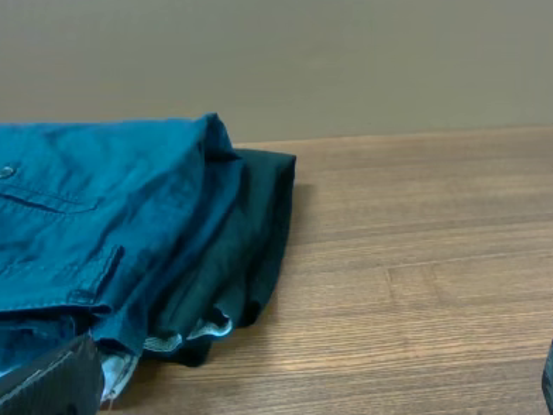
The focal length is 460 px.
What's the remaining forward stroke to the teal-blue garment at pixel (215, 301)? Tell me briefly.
About 0.157 m, forward only.
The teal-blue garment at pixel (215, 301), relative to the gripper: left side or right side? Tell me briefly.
Should be left.
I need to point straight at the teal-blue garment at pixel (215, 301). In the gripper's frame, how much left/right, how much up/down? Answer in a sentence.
It's 0.070 m to the left and 0.112 m down in the gripper's frame.
